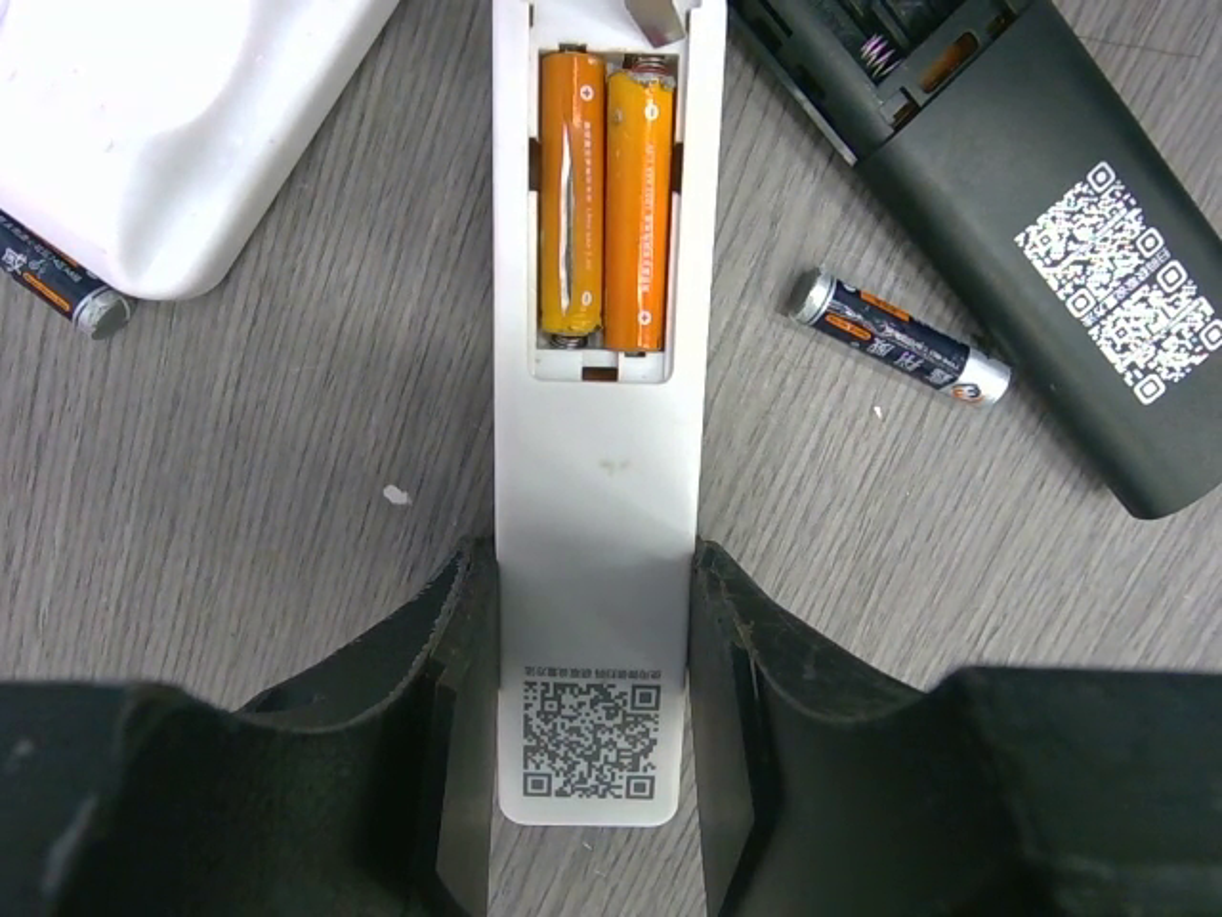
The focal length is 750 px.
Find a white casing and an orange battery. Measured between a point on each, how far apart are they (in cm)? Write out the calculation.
White casing: at (596, 457), depth: about 12.6 cm
Orange battery: at (575, 75), depth: about 11.1 cm
Offset in the image plane: about 5.7 cm
Depth offset = 12.6 - 11.1 = 1.5 cm
Straight-line distance = sqrt(offset in the image plane^2 + depth offset^2) = sqrt(5.7^2 + 1.5^2) = 5.9 cm
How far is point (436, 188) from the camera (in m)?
0.13
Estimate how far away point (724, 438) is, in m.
0.15
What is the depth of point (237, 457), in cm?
14.5
